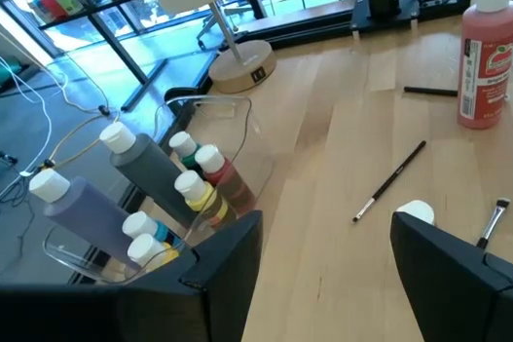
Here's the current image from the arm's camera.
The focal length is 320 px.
[request] Turn the photo upside down with a half-turn. Is the red paint bottle located at (221, 174) then to the left or right of the white cap located at (51, 185)?
[reply] left
[request] Sweeping a sheet leftward across the whole view, which ends up covered last: the white cap located at (51, 185) or the red paint bottle located at (221, 174)?
[reply] the white cap
